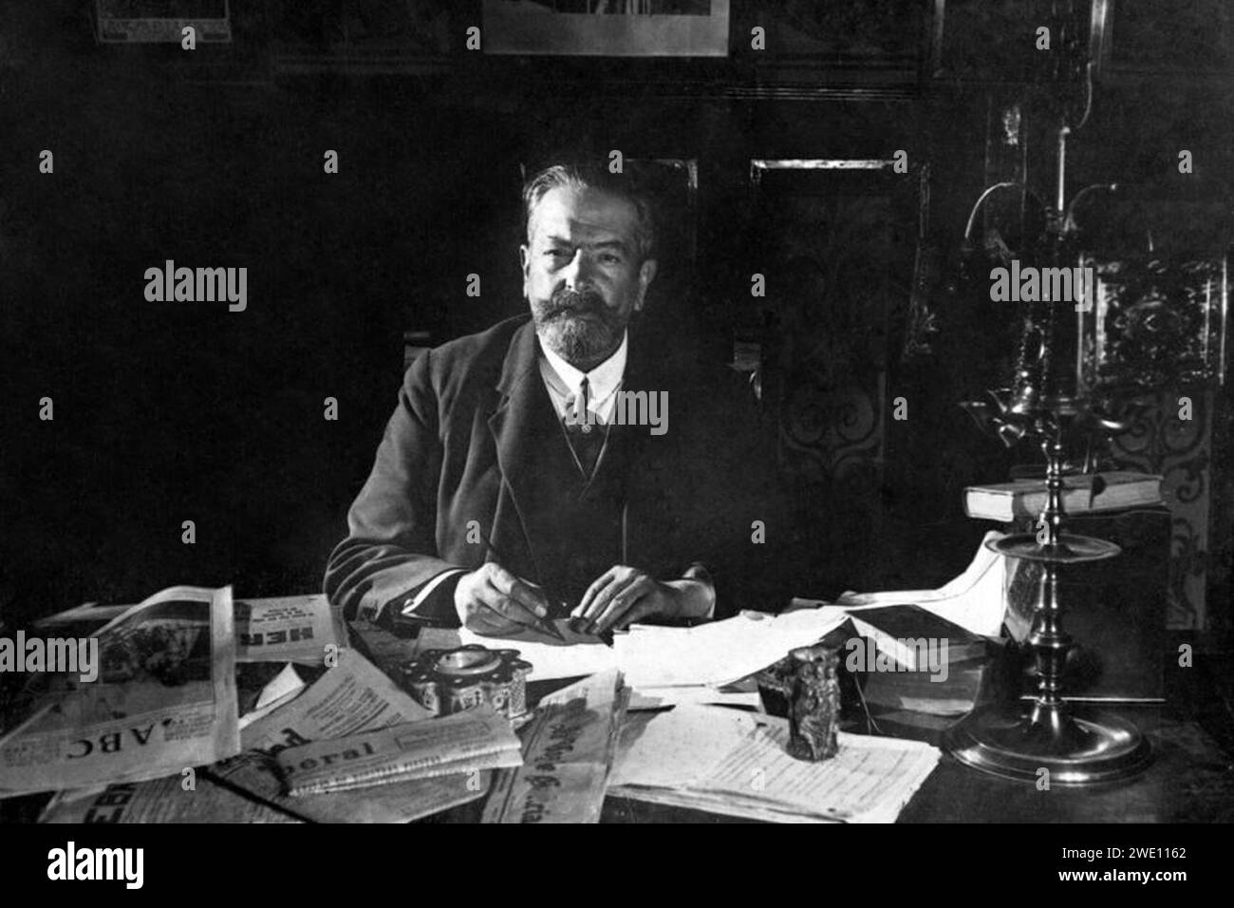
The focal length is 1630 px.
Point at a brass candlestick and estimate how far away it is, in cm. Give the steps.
Location: (1050, 717)
Edge pixels: (1039, 402), (1050, 784)
Size in the image = √((1050 − 1039)² + (784 − 402)²) = 382 px
Physical size ≈ 38.1 cm
Depth = focal length × physical size / size in the image = 1630 × 38.1 / 382 = 162.6 cm
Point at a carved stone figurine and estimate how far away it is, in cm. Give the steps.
Location: (813, 703)
Edge pixels: (813, 760), (815, 646)
Size in the image = √((815 − 813)² + (760 − 646)²) = 114 px
Physical size ≈ 11.2 cm
Depth = focal length × physical size / size in the image = 1630 × 11.2 / 114 = 160.1 cm
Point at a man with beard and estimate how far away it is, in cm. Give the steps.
Location: (558, 450)
Edge pixels: (476, 628), (650, 205)
Size in the image = √((650 − 476)² + (628 − 205)²) = 457 px
Physical size ≈ 52.4 cm
Depth = focal length × physical size / size in the image = 1630 × 52.4 / 457 = 186.9 cm
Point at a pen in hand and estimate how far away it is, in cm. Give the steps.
Location: (530, 614)
Edge pixels: (485, 537), (563, 643)
Size in the image = √((563 − 485)² + (643 − 537)²) = 132 px
Physical size ≈ 15.1 cm
Depth = focal length × physical size / size in the image = 1630 × 15.1 / 132 = 186.5 cm
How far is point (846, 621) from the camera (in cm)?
181.2
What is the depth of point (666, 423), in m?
1.866
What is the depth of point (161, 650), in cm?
177.1
